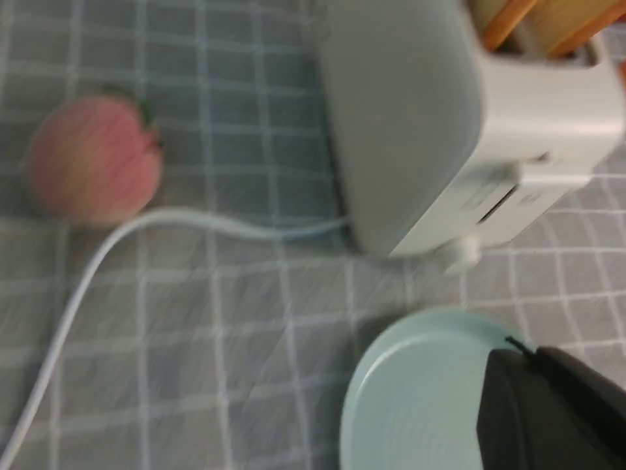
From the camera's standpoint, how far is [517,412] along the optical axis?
93 millimetres

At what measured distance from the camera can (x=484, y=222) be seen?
0.389 m

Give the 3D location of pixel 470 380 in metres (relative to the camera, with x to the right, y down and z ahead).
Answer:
(0.116, 0.108, 0.439)

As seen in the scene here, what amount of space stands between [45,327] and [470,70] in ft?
0.908

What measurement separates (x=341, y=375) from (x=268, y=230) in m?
0.113

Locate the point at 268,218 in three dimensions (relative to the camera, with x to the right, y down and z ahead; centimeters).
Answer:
(-3.3, -1.2, 42.7)

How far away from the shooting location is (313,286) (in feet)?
1.356

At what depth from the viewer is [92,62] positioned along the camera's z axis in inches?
17.19

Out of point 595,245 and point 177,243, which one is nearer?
point 177,243

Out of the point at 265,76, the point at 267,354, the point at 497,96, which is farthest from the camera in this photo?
the point at 265,76

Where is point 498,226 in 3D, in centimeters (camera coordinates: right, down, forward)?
(12.5, -0.6, 40.3)

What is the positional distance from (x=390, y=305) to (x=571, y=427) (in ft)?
1.126

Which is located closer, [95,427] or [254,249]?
[95,427]

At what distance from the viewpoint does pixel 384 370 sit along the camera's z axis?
1.350 feet

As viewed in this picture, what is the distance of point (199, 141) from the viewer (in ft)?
1.428

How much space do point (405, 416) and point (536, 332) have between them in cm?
15.1

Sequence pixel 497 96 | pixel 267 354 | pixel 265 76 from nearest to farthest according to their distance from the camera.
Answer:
pixel 497 96, pixel 267 354, pixel 265 76

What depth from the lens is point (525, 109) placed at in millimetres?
310

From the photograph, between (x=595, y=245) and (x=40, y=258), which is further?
(x=595, y=245)

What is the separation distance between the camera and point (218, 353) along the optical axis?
1.207 feet

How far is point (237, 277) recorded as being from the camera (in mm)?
398

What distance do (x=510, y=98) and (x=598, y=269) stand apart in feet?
1.022

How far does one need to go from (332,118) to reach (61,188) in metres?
0.208
